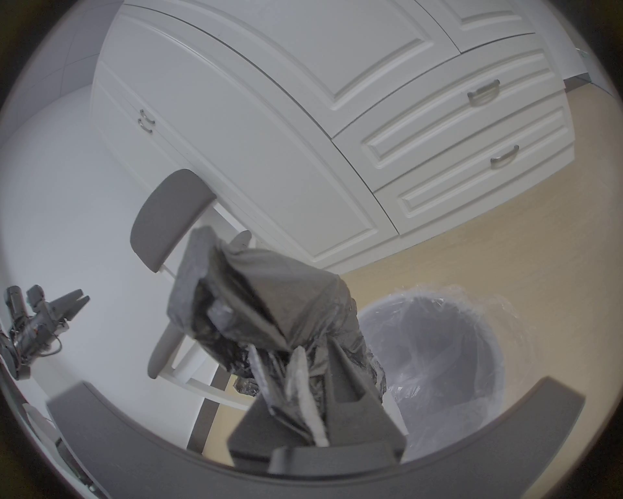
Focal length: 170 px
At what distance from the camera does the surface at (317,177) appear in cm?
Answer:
45.8 centimetres
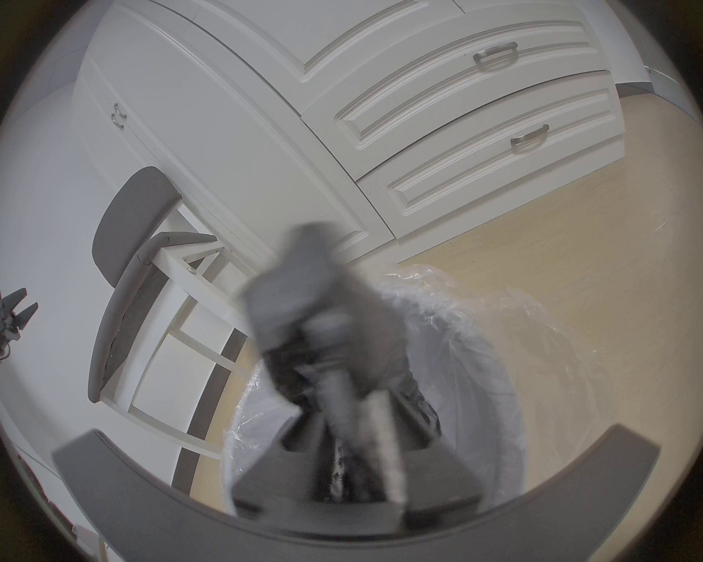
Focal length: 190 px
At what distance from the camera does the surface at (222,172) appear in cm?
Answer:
40.1 centimetres
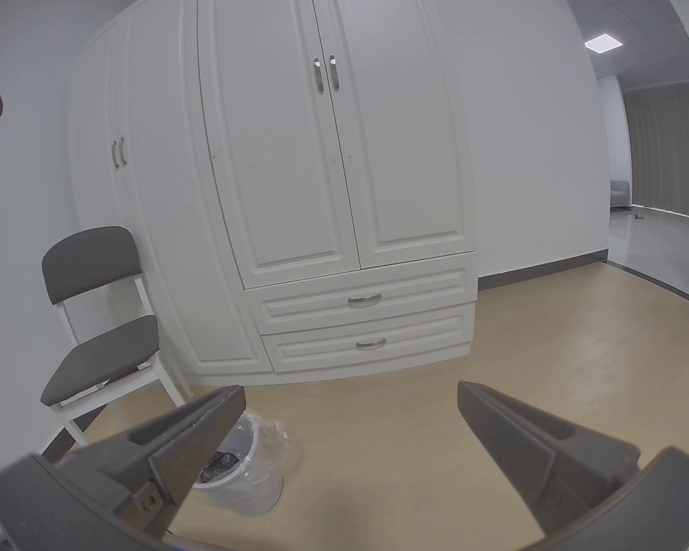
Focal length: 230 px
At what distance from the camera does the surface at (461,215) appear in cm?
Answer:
66.8 centimetres
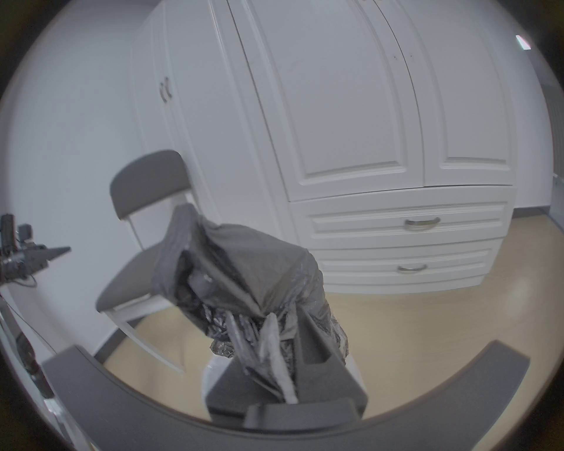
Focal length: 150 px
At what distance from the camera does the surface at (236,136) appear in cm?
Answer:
43.3 centimetres
